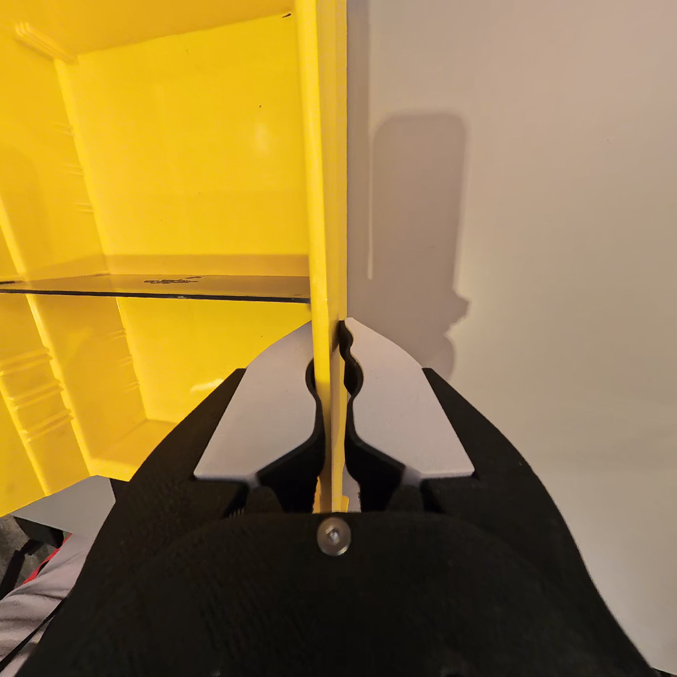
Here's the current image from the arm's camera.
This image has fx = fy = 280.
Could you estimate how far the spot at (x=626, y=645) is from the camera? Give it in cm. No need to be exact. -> 4
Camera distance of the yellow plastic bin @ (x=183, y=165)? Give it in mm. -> 173
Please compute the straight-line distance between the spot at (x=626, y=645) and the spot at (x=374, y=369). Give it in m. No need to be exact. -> 0.07
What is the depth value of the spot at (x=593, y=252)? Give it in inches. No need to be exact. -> 6
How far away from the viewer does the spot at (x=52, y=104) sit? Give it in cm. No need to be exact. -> 17
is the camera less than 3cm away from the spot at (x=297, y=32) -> nope
